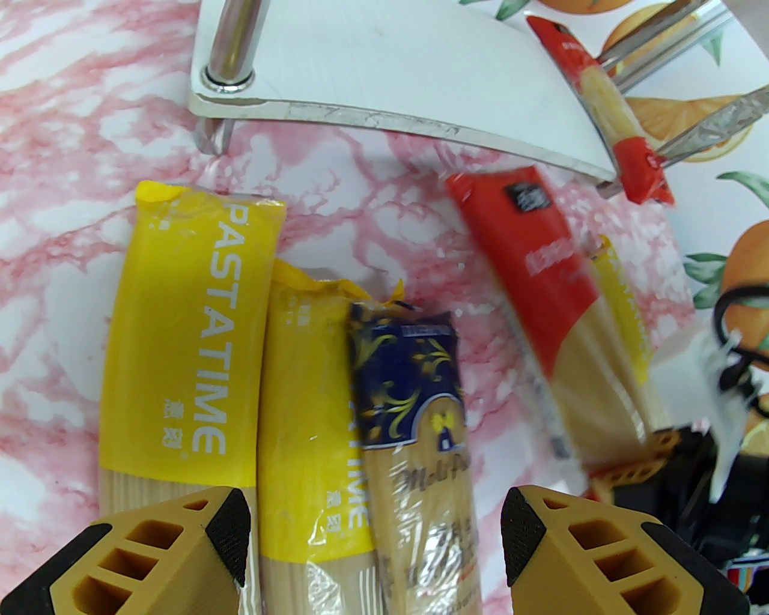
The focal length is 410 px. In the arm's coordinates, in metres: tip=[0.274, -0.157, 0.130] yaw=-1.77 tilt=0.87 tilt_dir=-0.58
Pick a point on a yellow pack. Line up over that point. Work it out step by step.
Yellow pack: at (180, 398)
Where the gripper would land: (266, 466)
Error right in the image: about -0.044 m
Error up in the image: about 0.029 m
Image right, in the arm's axes = (cos(yaw), sin(yaw)) = (cos(-1.77), sin(-1.77)) = (-0.198, -0.980)
Image up, in the arm's axes = (-sin(yaw), cos(yaw)) = (0.980, -0.198)
Move = error right * image right + error up * image up = -0.044 * (-0.198, -0.980) + 0.029 * (0.980, -0.198) = (0.037, 0.037) m
Target = tip + move = (0.274, -0.157) + (0.037, 0.037) = (0.311, -0.120) m
Distance to move = sqrt(0.037^2 + 0.037^2) = 0.052 m
Lined up to begin with (within 0.02 m)? 0.052 >= 0.02, so no
